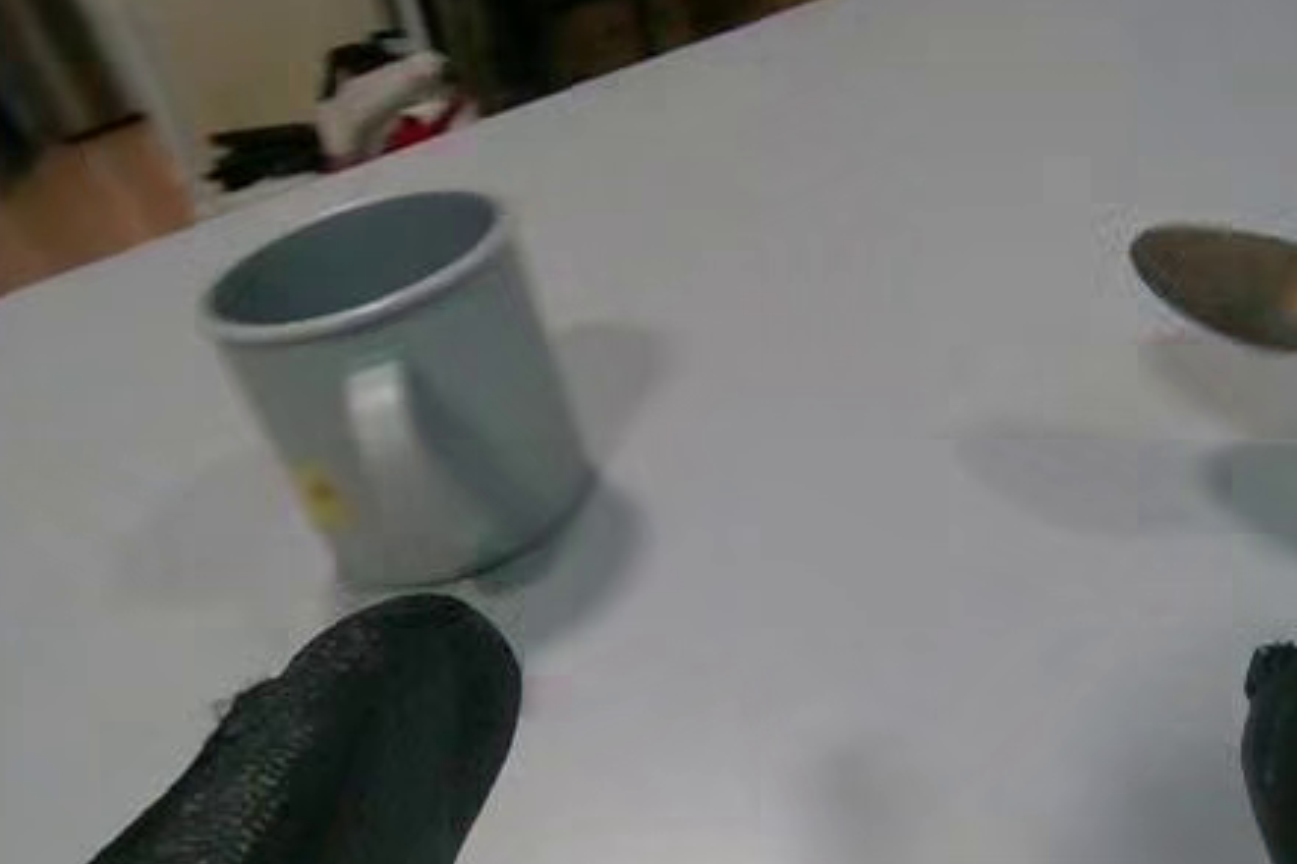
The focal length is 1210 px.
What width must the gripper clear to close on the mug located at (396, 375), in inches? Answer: Probably around 2.9 in.
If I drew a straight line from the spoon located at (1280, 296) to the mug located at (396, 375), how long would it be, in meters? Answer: 0.195 m
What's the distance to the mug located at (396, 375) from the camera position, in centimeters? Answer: Roughly 27.3 cm from the viewpoint.
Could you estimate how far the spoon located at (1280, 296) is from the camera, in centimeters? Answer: 25.7 cm or so.
